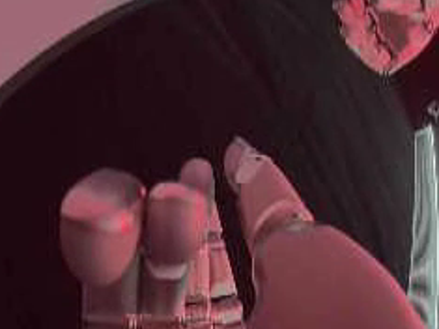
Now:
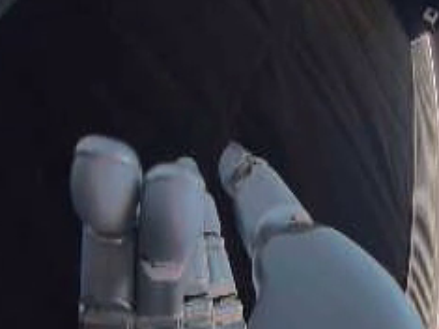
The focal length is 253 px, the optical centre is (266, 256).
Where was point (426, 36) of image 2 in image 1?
[430, 129]
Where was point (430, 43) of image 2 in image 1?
[433, 137]
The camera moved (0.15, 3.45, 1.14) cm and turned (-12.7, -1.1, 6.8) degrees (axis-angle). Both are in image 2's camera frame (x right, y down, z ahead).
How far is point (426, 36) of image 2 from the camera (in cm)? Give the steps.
In image 1: (430, 129)
Lens distortion: too large to triangulate
Depth ≈ 205.4 cm
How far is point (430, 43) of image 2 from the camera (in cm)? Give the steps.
In image 1: (433, 137)
Lens distortion: too large to triangulate
Depth ≈ 198.4 cm
